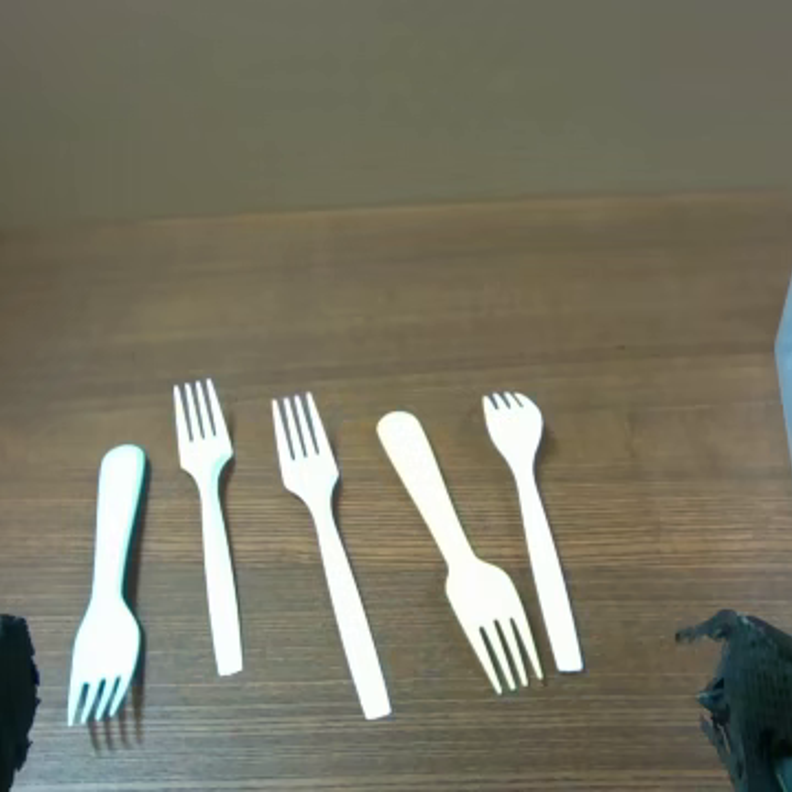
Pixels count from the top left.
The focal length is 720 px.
the white fork located at (205, 443) offset from gripper (L/R) (mm):
left by 92
fingertips to the pale handle located at (401, 430) (mm):
277
fingertip plane to the white fork located at (205, 443) (mm):
256
